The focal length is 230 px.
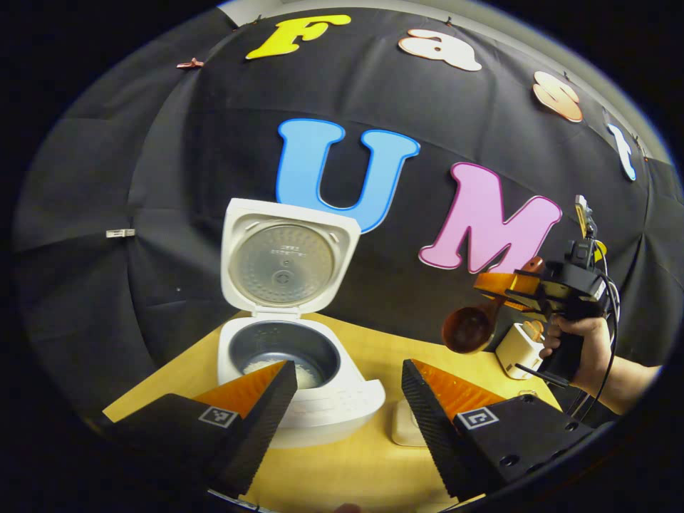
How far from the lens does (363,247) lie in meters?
0.580

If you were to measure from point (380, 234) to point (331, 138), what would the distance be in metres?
0.289

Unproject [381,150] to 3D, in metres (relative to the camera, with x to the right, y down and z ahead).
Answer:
(0.086, -0.270, 0.457)

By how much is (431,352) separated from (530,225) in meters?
0.549

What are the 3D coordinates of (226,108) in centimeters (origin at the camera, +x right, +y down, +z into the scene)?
(-33.4, -47.9, 45.5)

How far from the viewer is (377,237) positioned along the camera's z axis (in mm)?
559

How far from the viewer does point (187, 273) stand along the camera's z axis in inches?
25.88

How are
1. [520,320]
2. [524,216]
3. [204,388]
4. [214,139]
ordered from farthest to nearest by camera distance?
1. [520,320]
2. [214,139]
3. [524,216]
4. [204,388]

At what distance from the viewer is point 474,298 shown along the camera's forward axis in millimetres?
584

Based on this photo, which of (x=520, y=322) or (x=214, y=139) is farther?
(x=520, y=322)

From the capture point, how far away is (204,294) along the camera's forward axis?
28.06 inches

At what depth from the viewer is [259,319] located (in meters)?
0.427

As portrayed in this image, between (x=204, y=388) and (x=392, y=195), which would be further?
(x=392, y=195)

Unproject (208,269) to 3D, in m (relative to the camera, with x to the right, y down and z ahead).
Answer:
(-0.464, 0.048, 0.694)

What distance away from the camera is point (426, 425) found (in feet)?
0.247

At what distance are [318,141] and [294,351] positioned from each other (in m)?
0.552

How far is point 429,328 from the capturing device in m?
0.670

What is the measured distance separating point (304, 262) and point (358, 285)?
0.261m

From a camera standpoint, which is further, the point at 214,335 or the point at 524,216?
the point at 214,335

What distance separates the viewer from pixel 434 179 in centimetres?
46.3

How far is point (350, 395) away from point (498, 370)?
0.691m

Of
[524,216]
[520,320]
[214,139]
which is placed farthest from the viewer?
[520,320]

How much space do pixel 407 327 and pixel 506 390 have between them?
1.440 ft
